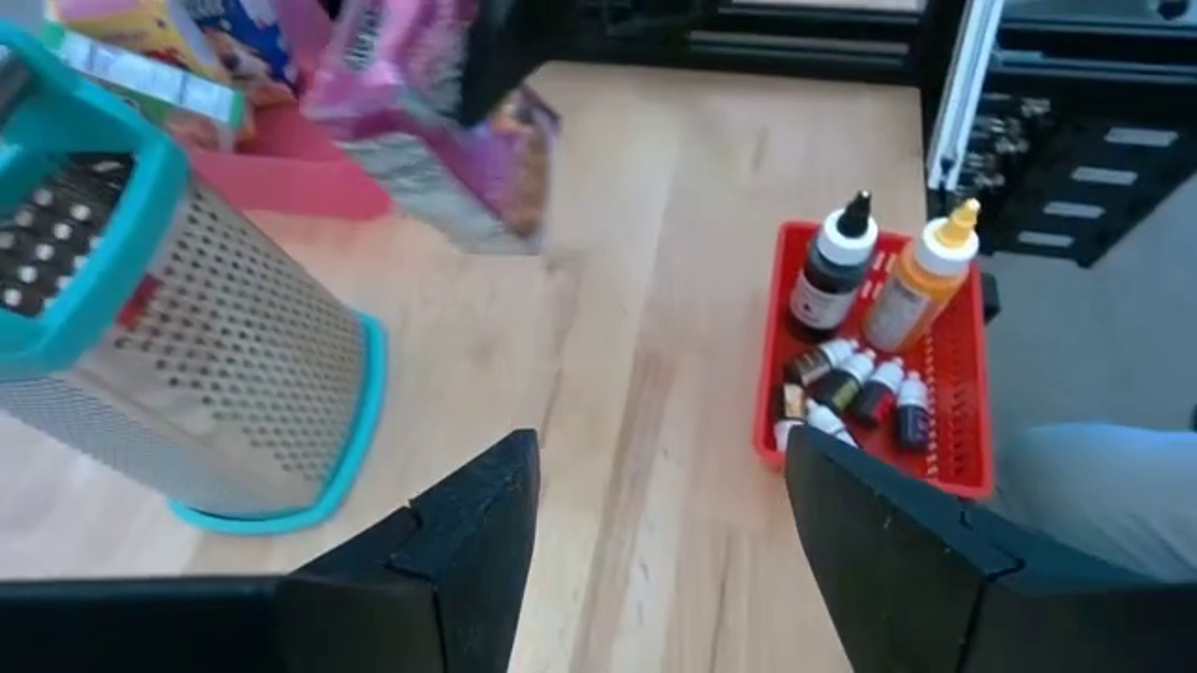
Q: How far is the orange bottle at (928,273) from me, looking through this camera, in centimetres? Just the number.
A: 31.1
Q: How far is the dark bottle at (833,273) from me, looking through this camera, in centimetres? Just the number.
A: 32.2
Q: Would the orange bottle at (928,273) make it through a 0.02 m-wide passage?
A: No.
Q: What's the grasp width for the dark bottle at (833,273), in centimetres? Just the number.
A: 3.1
